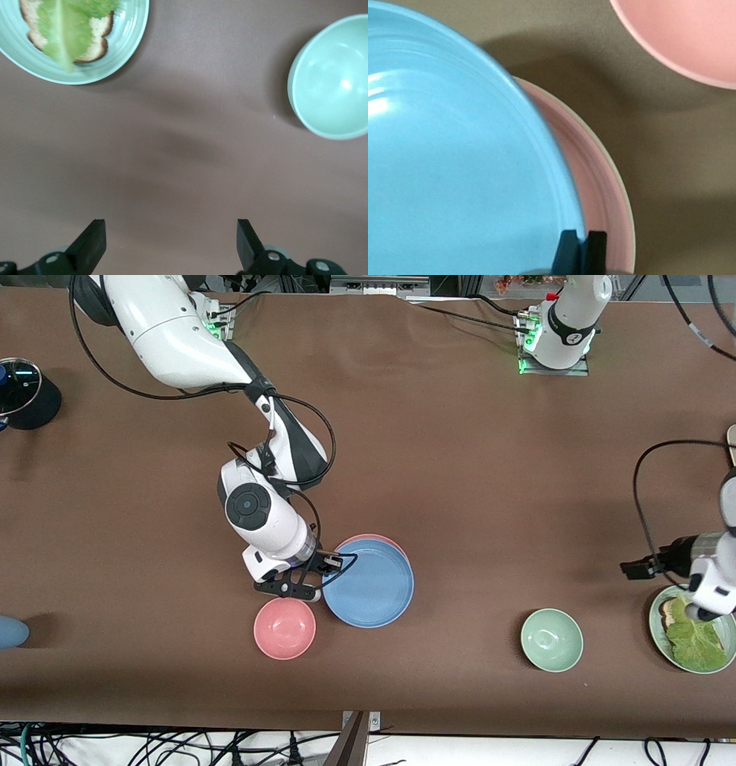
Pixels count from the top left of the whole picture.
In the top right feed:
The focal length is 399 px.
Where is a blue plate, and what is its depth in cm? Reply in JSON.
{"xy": [404, 172], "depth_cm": 19.3}
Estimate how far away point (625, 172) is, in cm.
24.1
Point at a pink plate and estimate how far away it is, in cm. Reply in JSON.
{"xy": [604, 181], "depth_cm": 22.6}
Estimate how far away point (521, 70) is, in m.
0.249
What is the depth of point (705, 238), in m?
0.234
